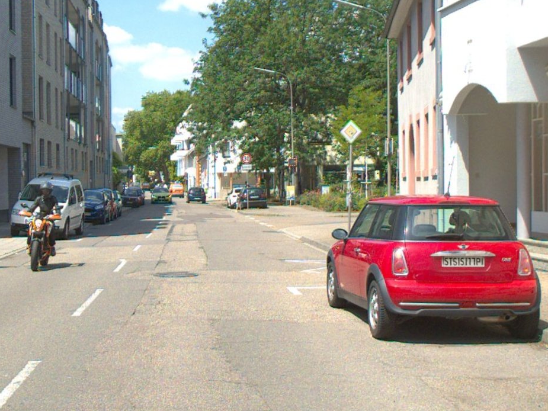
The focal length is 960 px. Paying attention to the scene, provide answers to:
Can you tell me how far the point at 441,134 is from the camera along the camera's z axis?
68.5 ft

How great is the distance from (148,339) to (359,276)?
8.88 ft

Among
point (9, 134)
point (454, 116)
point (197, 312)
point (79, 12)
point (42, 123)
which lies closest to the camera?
point (197, 312)

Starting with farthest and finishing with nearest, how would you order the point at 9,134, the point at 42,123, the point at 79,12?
1. the point at 79,12
2. the point at 42,123
3. the point at 9,134

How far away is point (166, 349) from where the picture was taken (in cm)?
908

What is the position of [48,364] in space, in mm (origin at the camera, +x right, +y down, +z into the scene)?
(-2000, 1348, 8374)

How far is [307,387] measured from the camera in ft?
24.7

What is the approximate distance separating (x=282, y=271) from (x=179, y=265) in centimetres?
224

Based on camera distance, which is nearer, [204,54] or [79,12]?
[79,12]

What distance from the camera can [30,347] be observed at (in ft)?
30.6

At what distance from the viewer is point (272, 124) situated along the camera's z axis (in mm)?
65862

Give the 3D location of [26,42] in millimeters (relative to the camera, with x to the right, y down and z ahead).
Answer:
(-11232, -7088, 42614)

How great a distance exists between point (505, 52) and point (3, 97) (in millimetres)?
24143

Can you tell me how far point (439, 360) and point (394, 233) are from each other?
1.54 m

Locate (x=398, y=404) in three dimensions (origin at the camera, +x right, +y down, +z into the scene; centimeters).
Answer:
(89, 137, 706)

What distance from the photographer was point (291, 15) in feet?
215

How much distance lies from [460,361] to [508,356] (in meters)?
0.64

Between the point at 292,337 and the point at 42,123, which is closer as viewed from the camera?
the point at 292,337

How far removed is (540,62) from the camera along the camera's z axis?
15856mm

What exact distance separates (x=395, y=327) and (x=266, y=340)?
131cm

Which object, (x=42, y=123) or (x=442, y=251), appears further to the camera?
(x=42, y=123)

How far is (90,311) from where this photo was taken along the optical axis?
39.2ft

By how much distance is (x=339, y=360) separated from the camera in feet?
28.9
